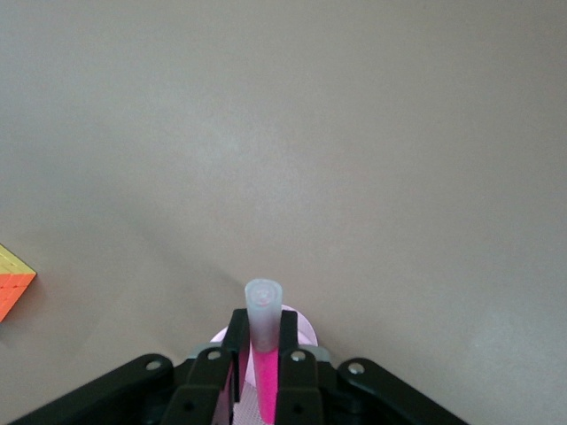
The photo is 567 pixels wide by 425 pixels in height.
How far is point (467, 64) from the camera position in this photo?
34.0cm

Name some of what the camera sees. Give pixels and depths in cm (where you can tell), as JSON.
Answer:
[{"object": "pink cup", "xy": [303, 328]}, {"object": "colour cube", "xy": [13, 287], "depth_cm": 32.2}, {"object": "pink marker", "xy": [267, 376], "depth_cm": 16.6}]

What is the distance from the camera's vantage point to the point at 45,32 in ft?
1.21

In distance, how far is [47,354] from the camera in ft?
1.08

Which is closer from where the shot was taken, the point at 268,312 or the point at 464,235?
the point at 268,312

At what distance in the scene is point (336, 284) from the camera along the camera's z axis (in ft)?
1.06

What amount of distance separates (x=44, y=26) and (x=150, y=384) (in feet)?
1.41

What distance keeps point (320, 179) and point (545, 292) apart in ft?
0.76

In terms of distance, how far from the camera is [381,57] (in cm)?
34.5

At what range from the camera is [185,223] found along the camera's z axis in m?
0.34

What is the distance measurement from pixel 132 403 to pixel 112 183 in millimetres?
293

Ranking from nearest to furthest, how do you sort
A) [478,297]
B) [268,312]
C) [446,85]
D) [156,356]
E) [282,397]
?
1. [282,397]
2. [156,356]
3. [268,312]
4. [478,297]
5. [446,85]

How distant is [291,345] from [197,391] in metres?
0.04

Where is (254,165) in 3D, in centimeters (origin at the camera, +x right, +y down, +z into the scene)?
(-3.1, -5.1, 34.0)

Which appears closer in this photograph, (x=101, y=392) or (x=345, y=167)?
(x=101, y=392)

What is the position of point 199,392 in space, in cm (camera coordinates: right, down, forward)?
(-2.3, 4.8, 9.2)

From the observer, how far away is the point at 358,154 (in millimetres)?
336

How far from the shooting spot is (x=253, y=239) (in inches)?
13.06
